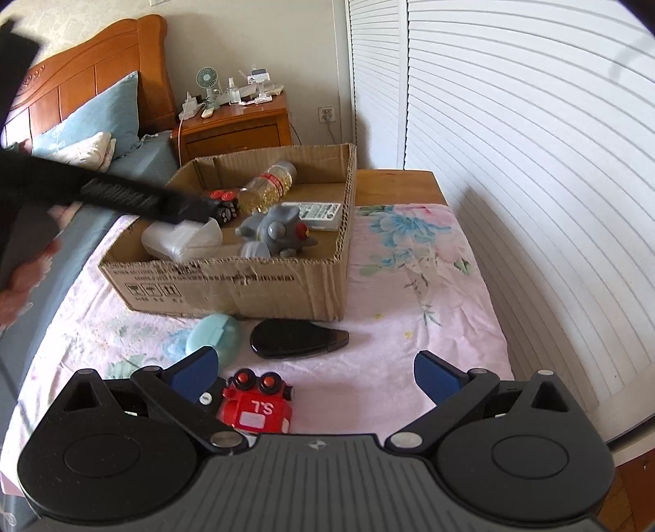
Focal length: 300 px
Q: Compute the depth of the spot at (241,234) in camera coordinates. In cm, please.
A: It's 30.4 cm away.
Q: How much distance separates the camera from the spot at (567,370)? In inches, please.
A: That's 11.1 in.
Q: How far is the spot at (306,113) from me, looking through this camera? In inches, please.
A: About 54.7 in.
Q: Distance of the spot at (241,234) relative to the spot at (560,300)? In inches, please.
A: I'd say 15.6 in.
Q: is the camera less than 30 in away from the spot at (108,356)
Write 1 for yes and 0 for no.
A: 1
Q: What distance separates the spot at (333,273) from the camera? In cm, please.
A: About 22.7 cm.
